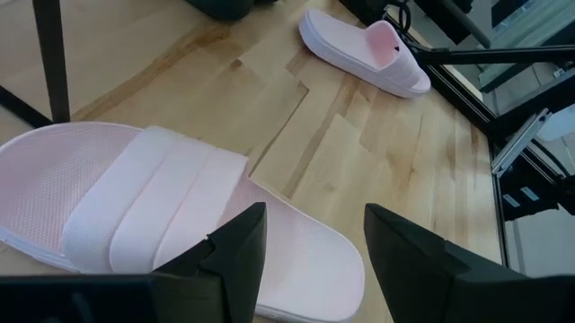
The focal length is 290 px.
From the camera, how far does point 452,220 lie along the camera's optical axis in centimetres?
39.3

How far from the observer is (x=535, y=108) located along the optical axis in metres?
0.54

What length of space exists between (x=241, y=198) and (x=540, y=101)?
23.69 inches

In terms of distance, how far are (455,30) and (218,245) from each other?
3.093 ft

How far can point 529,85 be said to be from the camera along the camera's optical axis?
3517mm

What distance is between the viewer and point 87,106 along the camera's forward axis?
21.8 cm

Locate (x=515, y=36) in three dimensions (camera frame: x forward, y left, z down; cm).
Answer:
(308.5, -241.6, -137.5)

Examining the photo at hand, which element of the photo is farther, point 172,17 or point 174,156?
point 172,17

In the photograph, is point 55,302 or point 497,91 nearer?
point 55,302

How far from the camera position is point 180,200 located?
16.4 centimetres

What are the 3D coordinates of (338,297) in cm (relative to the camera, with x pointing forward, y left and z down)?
(21.6, -3.6, 9.9)

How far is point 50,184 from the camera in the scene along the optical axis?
16.4cm

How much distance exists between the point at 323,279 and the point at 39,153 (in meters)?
0.20

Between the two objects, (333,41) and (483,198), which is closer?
(333,41)

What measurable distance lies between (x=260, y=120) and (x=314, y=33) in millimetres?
165

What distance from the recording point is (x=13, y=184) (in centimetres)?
15.6

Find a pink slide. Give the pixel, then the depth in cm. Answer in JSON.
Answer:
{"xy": [163, 206], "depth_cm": 15.9}

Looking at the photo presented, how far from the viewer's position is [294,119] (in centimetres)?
32.7
